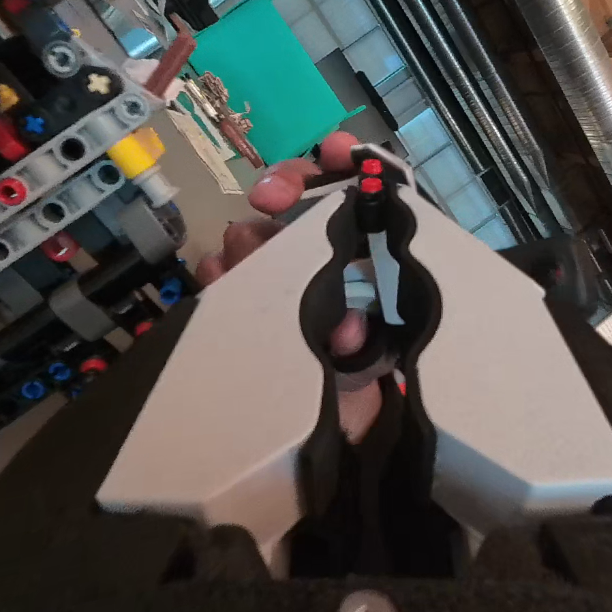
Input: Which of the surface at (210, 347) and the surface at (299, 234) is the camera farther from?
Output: surface at (299, 234)
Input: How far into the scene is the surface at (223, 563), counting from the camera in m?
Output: 0.063
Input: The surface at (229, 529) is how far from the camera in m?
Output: 0.065
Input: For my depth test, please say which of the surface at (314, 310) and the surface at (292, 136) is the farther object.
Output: surface at (292, 136)
